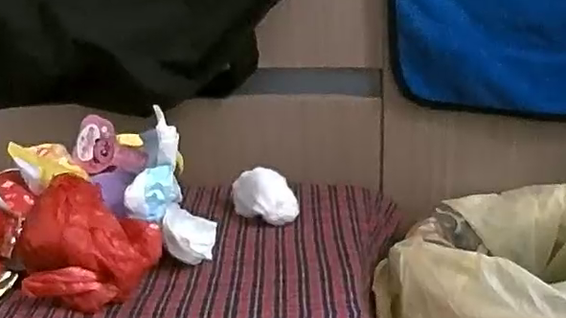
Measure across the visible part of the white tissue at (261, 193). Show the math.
True size ≈ 6.4 cm
Edges: (232, 185), (298, 204)
Size in the image = √((298 - 232)² + (204 - 185)²) = 69 px
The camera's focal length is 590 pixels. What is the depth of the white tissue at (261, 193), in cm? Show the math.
Distance = focal length × true size / size in the image = 590 × 6.4 / 69 = 54.7 cm
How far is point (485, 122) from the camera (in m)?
0.559
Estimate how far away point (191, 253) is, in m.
0.459
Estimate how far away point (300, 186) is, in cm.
59.2
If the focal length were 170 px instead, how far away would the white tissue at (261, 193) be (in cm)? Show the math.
Distance = focal length × true size / size in the image = 170 × 6.4 / 69 = 15.8 cm
